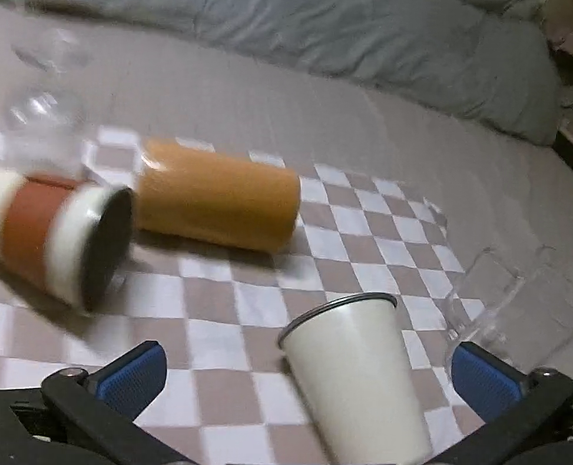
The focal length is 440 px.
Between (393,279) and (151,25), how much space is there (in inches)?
29.58

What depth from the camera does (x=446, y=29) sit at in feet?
3.754

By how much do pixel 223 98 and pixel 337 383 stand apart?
1.944ft

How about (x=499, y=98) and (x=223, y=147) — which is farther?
(x=499, y=98)

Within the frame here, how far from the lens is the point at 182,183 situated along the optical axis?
302 millimetres

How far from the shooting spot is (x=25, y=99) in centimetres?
27.0

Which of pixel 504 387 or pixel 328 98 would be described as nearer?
pixel 504 387

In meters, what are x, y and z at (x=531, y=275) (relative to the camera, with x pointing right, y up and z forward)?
(0.177, -0.031, 0.282)

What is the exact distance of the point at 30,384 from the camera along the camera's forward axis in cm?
21.1

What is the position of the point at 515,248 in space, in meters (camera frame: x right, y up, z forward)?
(0.417, -0.028, 0.726)

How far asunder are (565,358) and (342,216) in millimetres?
423

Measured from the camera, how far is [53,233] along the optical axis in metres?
0.219

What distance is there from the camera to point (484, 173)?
0.929 m

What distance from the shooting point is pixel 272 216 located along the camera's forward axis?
1.083 feet

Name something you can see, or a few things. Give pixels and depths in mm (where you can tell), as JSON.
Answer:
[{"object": "orange cylinder cup", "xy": [217, 196], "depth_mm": 312}, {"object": "brown band", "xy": [42, 229]}, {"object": "cream metal cup", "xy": [358, 379], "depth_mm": 239}, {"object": "clear stemmed glass", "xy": [43, 108]}, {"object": "clear glass tumbler", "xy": [517, 308]}]

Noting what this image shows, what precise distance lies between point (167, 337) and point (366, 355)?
0.127m

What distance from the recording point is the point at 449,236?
0.670 metres

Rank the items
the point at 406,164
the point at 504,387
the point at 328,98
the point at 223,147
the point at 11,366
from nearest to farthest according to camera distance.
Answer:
the point at 504,387 < the point at 11,366 < the point at 223,147 < the point at 406,164 < the point at 328,98
